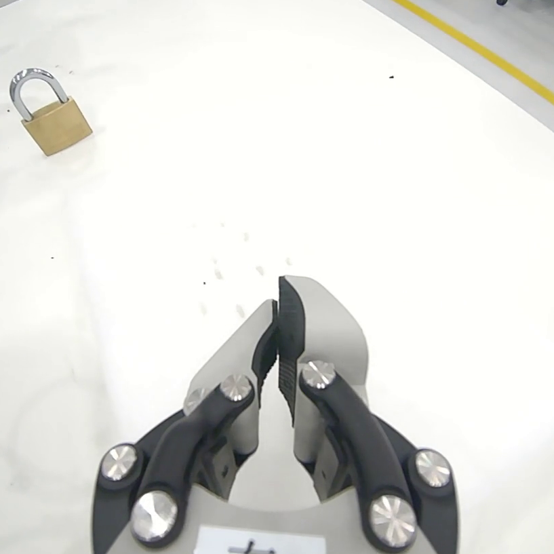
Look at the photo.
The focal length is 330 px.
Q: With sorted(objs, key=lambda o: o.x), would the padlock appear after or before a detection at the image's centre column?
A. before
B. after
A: A.
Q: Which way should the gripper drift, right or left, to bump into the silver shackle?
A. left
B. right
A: A.
